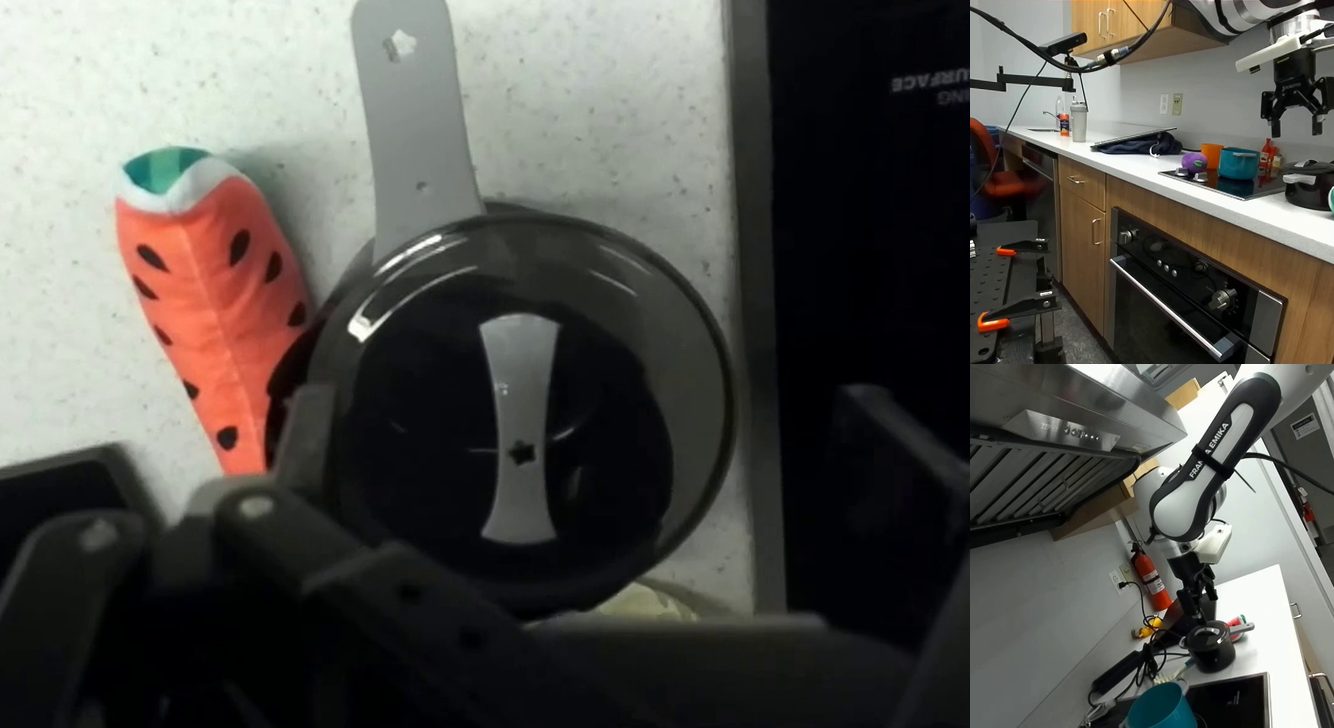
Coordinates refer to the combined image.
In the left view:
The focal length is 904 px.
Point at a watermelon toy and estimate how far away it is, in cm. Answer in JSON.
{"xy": [217, 311], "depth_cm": 26.3}
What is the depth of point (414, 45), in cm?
20.5
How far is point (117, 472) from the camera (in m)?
0.359
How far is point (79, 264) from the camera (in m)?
0.325
